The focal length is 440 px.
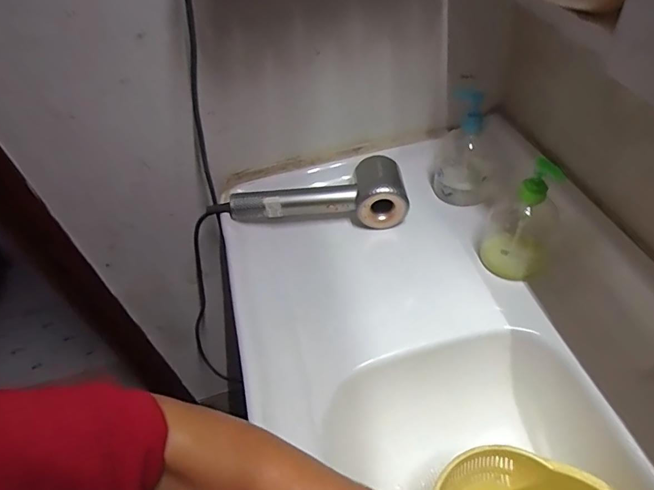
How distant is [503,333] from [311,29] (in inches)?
17.50

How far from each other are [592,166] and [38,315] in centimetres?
159.3

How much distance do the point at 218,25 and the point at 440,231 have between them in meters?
0.41

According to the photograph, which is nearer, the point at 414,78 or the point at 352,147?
the point at 414,78

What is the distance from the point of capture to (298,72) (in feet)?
2.06

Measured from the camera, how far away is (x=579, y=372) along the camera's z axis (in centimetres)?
47.2

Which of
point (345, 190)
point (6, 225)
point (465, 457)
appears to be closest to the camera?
point (465, 457)

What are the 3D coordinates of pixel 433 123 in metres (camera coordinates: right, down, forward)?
(0.180, -0.205, 0.735)

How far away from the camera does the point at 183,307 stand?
0.97 m

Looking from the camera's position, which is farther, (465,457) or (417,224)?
(417,224)

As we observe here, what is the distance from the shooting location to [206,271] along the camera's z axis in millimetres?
844

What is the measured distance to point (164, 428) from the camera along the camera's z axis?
31.9 cm

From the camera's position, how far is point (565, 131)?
0.67m

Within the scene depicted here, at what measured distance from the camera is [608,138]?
632 mm

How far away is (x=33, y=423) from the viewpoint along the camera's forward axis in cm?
25.2

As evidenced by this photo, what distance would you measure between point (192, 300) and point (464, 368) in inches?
24.56

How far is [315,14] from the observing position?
21.28 inches

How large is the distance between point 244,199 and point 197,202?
0.423ft

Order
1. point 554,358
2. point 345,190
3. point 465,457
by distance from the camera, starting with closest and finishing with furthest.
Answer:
point 465,457 < point 554,358 < point 345,190

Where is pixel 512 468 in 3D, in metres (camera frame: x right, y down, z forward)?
(0.191, 0.229, 0.445)

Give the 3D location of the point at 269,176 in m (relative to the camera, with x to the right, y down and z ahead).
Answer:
(-0.093, -0.113, 0.732)

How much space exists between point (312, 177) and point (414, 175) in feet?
0.54

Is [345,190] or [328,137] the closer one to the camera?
[345,190]
